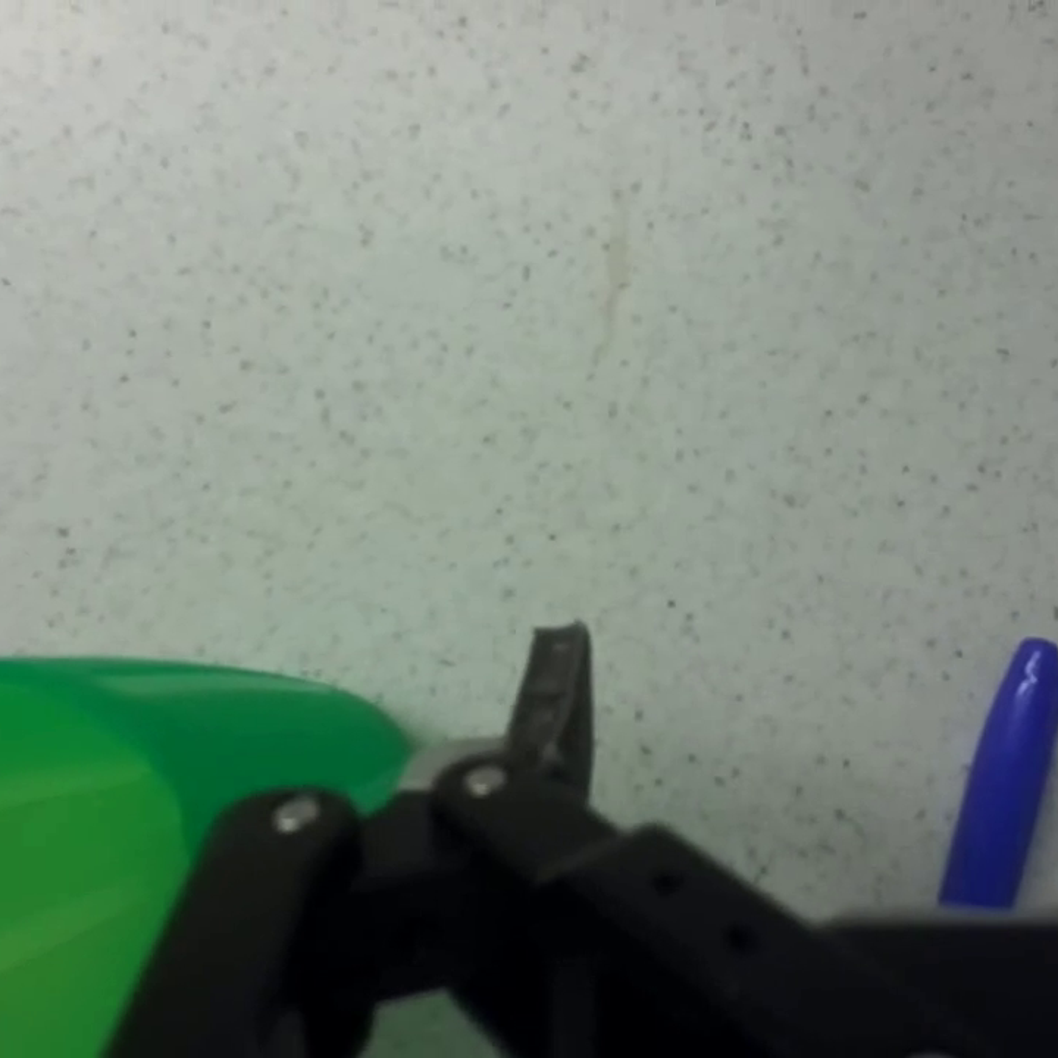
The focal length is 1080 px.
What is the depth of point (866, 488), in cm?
20.3
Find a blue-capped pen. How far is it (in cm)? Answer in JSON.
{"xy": [1005, 781], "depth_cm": 19.5}
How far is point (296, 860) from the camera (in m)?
0.10
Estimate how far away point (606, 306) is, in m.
0.20
